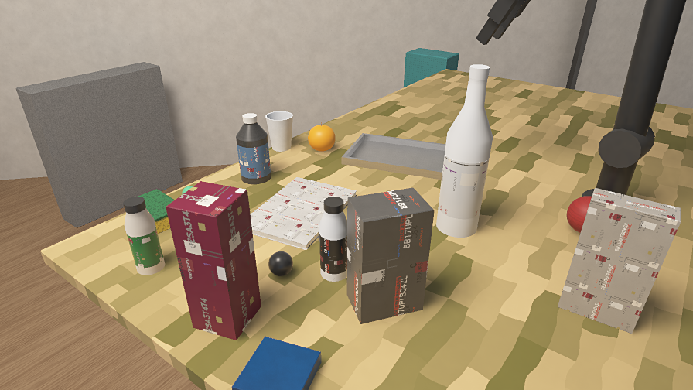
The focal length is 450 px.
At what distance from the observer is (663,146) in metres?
1.196

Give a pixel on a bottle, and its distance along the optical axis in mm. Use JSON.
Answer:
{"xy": [253, 152], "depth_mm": 963}

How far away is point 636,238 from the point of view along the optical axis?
0.566 metres

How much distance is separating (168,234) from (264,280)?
23.5cm

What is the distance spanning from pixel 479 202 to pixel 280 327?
1.349 ft

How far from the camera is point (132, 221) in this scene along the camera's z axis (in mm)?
682

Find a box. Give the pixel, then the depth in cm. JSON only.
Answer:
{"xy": [618, 258], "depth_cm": 58.8}

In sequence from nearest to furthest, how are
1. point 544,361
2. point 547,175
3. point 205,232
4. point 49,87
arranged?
point 205,232 → point 544,361 → point 547,175 → point 49,87

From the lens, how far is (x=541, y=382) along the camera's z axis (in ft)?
1.812

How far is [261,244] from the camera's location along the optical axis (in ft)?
2.636

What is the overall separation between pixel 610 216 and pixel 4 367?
2059mm

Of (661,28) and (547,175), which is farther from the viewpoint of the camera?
(547,175)

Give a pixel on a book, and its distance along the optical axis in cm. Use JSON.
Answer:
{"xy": [295, 212], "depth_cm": 87.6}

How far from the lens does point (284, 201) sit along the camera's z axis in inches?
35.92

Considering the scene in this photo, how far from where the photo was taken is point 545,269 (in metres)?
0.743

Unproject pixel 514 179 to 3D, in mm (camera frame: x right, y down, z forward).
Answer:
(386, -36, 1028)

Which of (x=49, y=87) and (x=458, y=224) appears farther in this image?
(x=49, y=87)

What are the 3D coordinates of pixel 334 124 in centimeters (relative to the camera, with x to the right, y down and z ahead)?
(-3.6, -20.7, 132.9)

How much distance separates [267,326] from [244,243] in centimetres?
13.2

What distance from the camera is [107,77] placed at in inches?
94.08
